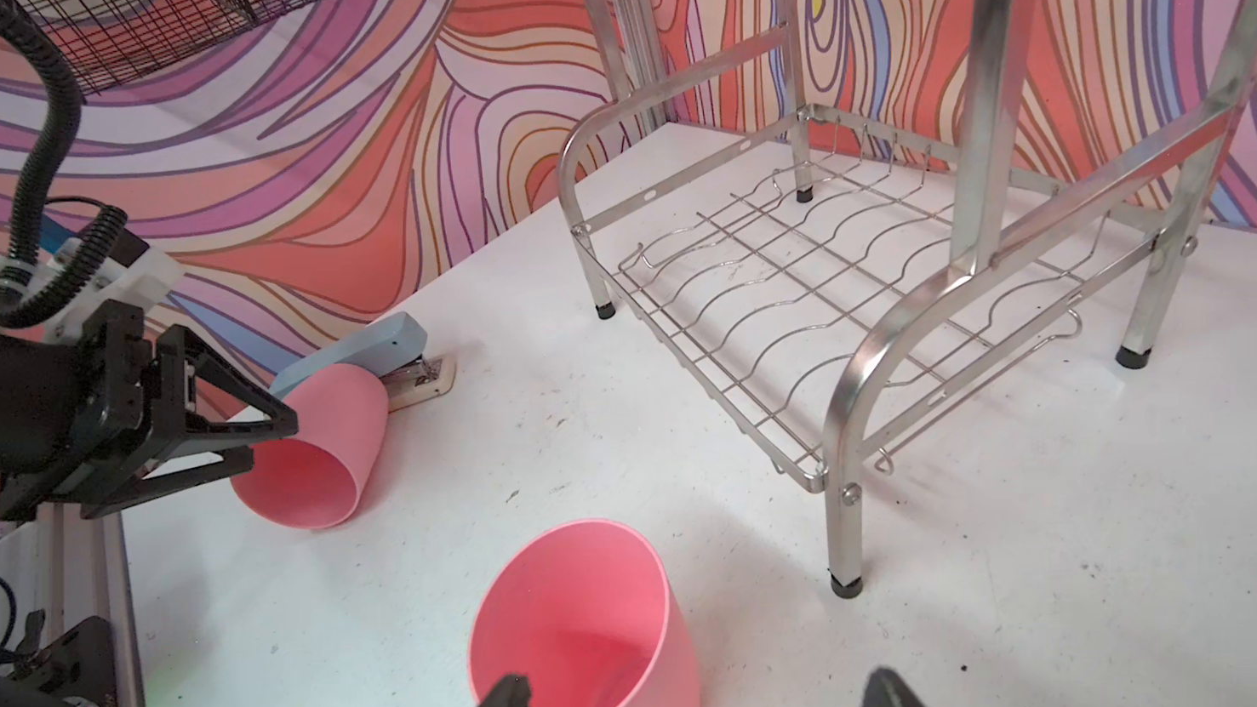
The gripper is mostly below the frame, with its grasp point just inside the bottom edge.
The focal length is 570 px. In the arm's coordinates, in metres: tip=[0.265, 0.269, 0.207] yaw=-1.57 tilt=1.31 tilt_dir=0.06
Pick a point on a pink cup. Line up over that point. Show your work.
Pink cup: pixel (302, 486)
Where the gripper would land: below the image
Error right in the image: about -0.319 m
Error up in the image: about 0.229 m
Image right, in the arm's axes = (cos(yaw), sin(yaw)) = (cos(-1.57), sin(-1.57)) = (0.001, -1.000)
Image up, in the arm's axes = (-sin(yaw), cos(yaw)) = (1.000, 0.001)
Move = error right * image right + error up * image up = -0.319 * (0.001, -1.000) + 0.229 * (1.000, 0.001) = (0.229, 0.319) m
Target = tip + move = (0.265, 0.269) + (0.229, 0.319) = (0.494, 0.588) m
Length of the move = sqrt(0.229^2 + 0.319^2) = 0.393 m
Lined up to begin with (within 0.02 m)? 0.393 >= 0.02, so no
